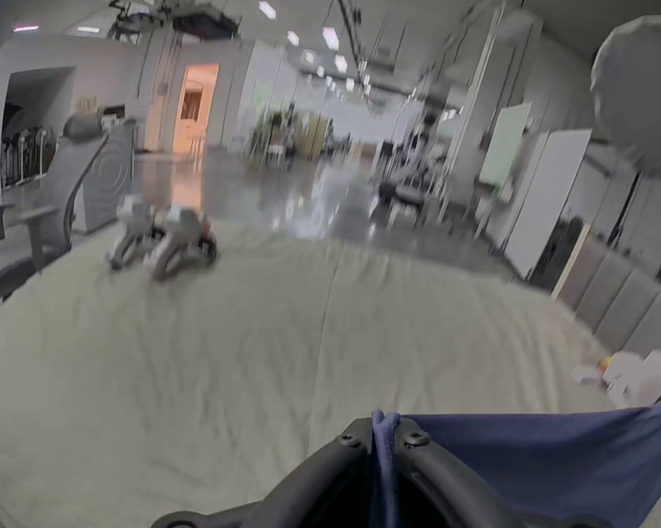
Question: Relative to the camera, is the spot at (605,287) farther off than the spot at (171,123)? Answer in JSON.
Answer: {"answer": false}

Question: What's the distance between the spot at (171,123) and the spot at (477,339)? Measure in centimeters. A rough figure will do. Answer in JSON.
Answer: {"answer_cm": 759}

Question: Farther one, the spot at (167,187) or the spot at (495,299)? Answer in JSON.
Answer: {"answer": "spot at (167,187)"}

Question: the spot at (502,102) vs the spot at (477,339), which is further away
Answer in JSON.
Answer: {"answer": "spot at (502,102)"}

